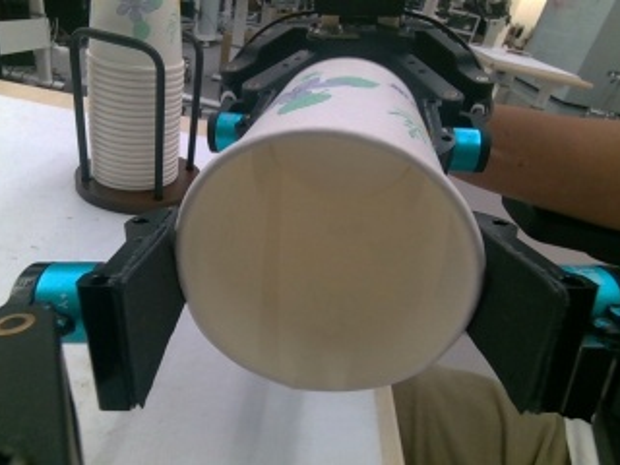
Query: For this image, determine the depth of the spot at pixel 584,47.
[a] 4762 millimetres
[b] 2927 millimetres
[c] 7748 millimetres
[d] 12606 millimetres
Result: b
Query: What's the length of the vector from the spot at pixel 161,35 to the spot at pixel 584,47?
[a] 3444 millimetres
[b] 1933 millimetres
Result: a
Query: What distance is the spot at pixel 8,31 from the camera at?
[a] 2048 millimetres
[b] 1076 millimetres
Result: a
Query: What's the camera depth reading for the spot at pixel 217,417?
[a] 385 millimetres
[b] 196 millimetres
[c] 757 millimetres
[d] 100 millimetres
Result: b
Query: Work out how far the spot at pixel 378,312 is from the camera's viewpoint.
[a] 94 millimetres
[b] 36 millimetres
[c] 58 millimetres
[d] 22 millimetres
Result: a
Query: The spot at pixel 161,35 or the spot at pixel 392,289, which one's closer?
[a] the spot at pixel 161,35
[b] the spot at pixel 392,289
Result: b
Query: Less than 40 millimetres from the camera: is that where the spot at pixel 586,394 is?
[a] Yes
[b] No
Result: b
